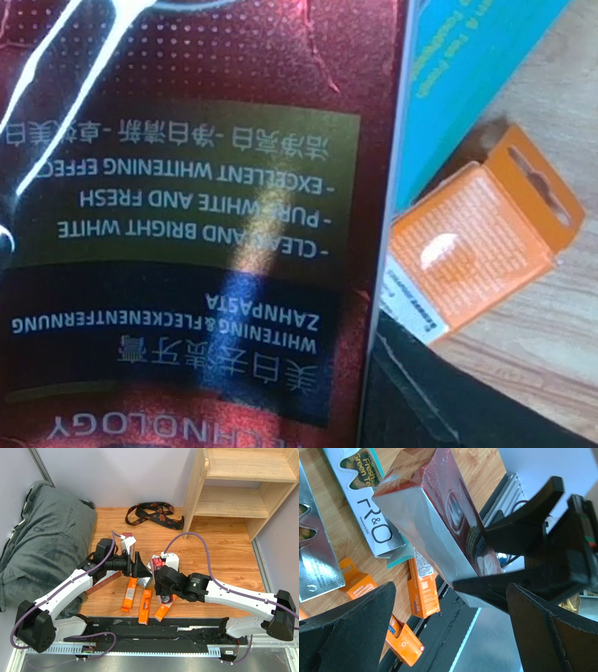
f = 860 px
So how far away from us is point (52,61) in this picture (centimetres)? roughly 9.7 centimeters
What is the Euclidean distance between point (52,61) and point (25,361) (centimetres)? roughly 3.9 centimeters
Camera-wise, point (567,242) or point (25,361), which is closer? point (25,361)
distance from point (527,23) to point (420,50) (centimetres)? roughly 3.3 centimeters
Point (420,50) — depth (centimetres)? roughly 22.5 centimeters
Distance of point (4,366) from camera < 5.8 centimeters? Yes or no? no
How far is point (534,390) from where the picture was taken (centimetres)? roughly 29.3 centimeters
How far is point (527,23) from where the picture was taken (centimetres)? roughly 23.8 centimeters
